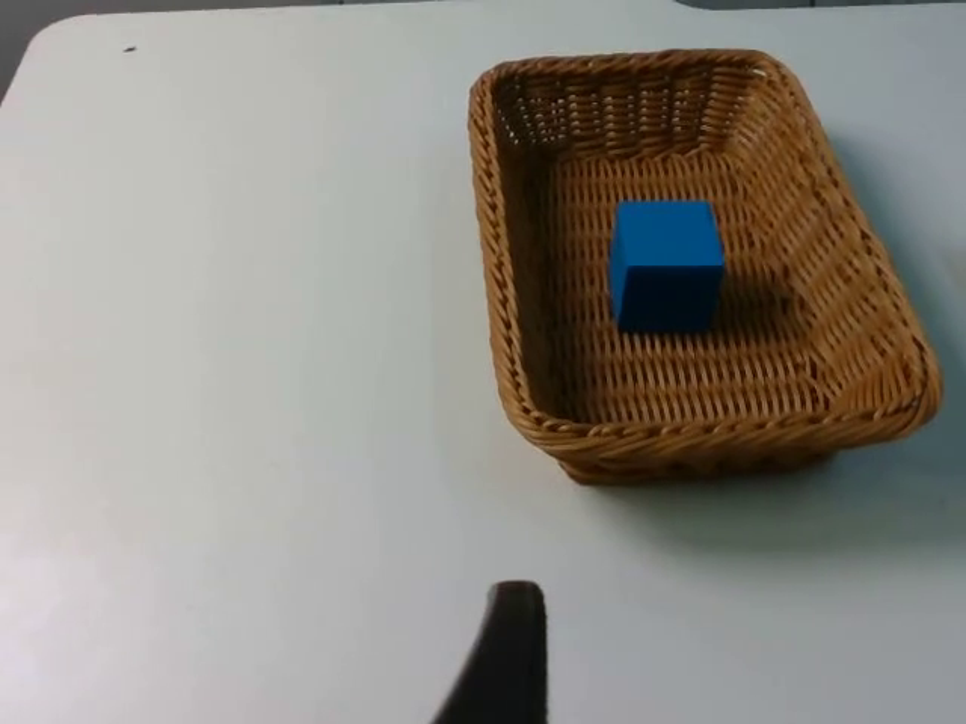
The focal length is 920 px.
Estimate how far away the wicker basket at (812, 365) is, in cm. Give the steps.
Actual span ≈ 19.8 cm
Opposite edges: (487, 281), (879, 242)
Span in pixels = √((879 − 487)² + (281 − 242)²) = 394 px
Distance = focal length × actual span ÷ span in pixels = 920 × 19.8 ÷ 394 = 46.2 cm
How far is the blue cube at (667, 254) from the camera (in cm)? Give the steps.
Actual span ≈ 7.0 cm
Opposite edges: (667, 201), (667, 332)
Span in pixels = 332 − 201 = 131 px
Distance = focal length × actual span ÷ span in pixels = 920 × 7.0 ÷ 131 = 49.2 cm
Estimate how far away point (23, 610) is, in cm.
42.7
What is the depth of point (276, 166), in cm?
62.3
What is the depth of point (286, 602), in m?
0.426
